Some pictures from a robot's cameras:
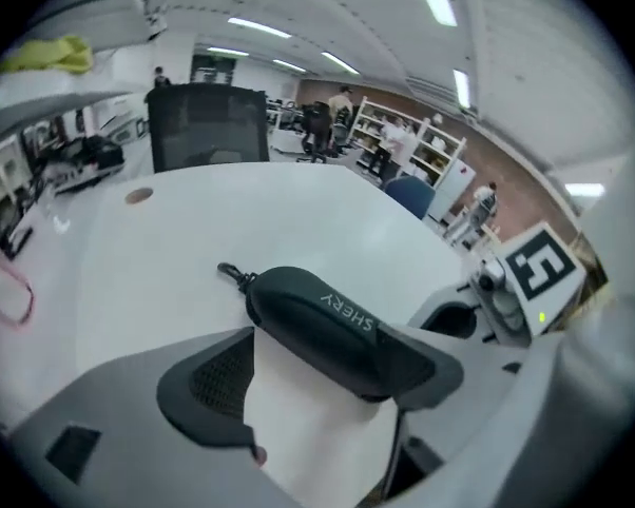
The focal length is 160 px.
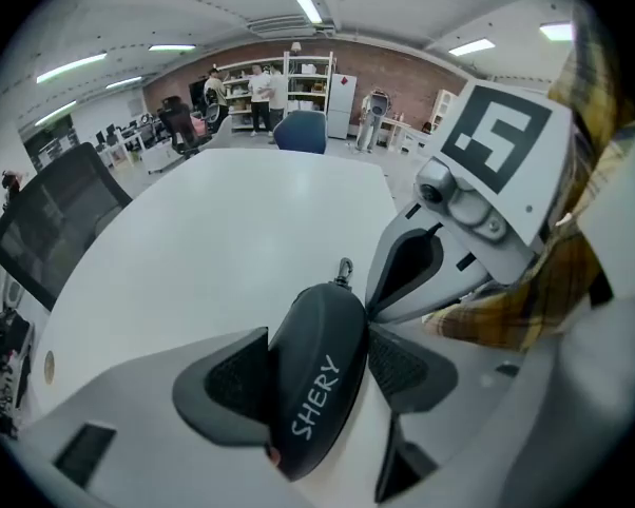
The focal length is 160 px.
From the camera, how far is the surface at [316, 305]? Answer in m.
0.117 m
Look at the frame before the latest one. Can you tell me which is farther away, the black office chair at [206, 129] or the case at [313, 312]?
the black office chair
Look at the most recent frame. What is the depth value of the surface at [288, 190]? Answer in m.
0.293 m
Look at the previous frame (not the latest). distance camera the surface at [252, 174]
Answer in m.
0.349 m
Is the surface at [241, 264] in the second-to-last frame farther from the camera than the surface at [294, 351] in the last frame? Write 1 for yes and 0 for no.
1
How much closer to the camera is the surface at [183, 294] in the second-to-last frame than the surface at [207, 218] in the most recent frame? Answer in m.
0.093 m
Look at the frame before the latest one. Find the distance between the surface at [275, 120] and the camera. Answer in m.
3.506 m
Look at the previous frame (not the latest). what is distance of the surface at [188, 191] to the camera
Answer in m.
0.238 m
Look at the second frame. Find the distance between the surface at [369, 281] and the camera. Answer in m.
0.150 m
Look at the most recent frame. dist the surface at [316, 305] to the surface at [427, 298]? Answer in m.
0.081 m
